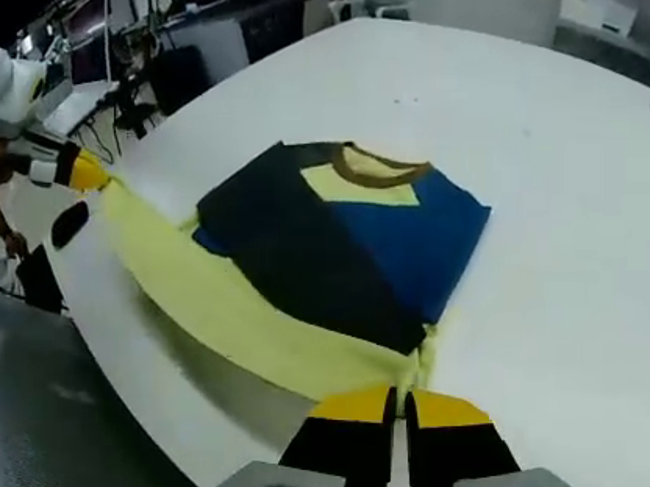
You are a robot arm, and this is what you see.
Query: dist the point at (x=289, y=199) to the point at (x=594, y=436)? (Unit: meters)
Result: About 0.401 metres
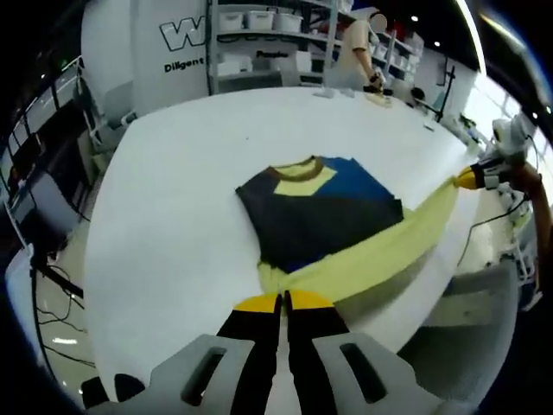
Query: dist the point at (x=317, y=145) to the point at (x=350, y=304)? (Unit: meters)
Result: About 0.411 metres
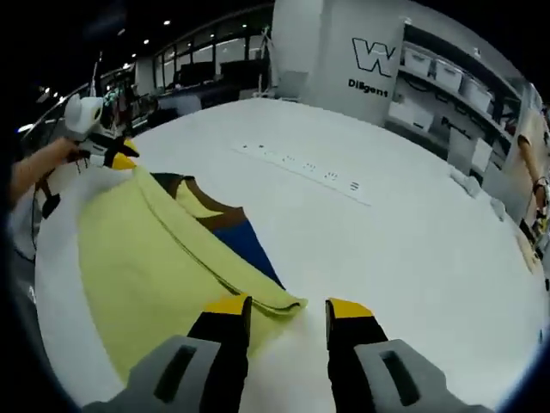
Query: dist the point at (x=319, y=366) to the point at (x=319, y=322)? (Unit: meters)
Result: About 0.041 metres
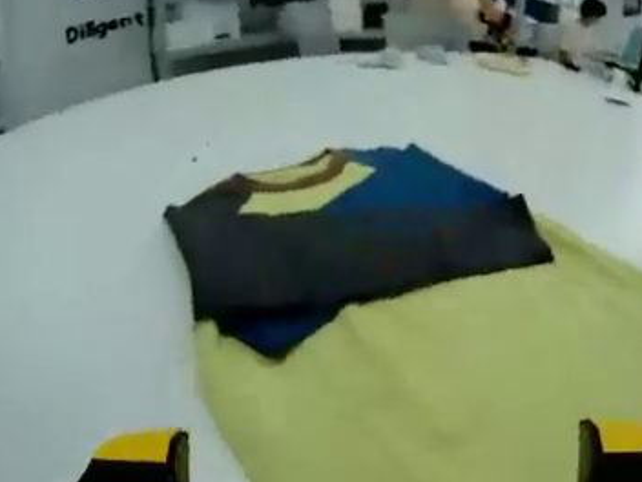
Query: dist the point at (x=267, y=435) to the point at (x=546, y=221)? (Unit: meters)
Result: About 0.318 metres
